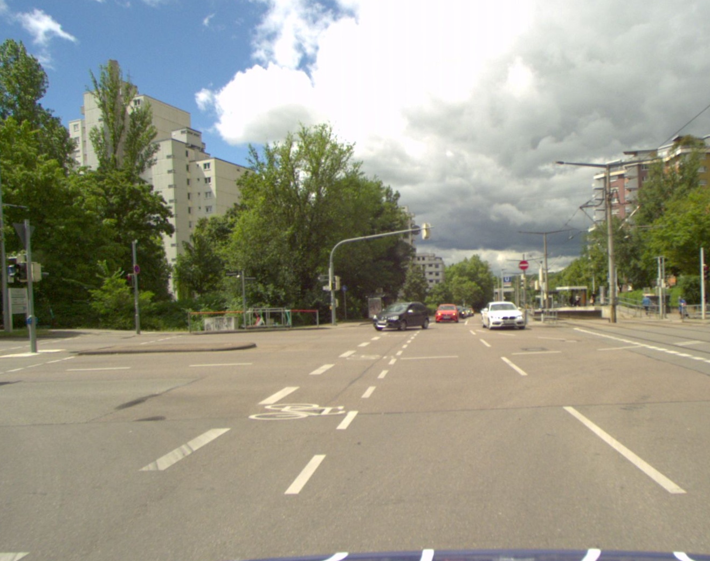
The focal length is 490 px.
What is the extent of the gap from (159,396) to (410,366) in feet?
17.9

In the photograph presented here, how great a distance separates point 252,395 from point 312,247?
1231 inches

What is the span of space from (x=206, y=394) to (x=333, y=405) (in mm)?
2974

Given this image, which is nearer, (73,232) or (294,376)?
(294,376)

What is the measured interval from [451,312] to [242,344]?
20.1 m

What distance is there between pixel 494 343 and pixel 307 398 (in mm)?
10072

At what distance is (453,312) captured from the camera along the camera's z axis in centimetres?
3610

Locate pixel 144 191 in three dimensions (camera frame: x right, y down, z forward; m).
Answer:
(-15.70, -6.75, 41.35)

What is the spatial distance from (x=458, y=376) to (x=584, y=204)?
21210mm

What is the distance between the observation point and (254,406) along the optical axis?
8.33 meters

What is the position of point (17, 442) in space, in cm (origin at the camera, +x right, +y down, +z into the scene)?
(-430, 214, 709)

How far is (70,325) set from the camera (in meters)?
29.9

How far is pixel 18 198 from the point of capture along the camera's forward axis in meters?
30.5

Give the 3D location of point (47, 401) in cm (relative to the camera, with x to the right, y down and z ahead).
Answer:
(-554, 227, 999)

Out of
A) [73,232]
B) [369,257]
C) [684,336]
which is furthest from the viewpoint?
[369,257]

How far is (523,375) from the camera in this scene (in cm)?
983

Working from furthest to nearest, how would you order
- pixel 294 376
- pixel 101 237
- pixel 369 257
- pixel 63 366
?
pixel 369 257
pixel 101 237
pixel 63 366
pixel 294 376

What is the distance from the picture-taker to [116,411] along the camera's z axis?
341 inches

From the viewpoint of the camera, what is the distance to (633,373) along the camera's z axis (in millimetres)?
9572

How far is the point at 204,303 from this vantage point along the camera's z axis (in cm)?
4369

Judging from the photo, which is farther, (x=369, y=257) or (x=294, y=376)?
(x=369, y=257)

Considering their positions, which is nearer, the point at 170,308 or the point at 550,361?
the point at 550,361

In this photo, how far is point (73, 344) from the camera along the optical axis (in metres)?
21.3
